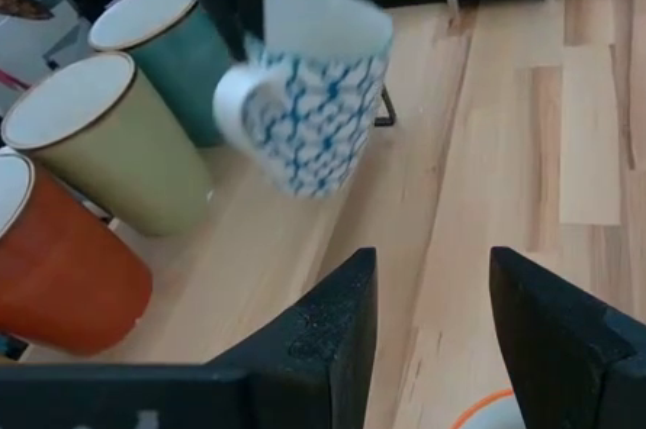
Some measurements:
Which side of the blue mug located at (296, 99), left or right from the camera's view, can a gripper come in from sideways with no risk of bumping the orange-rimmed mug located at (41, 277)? Right
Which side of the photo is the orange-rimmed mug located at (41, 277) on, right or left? Left
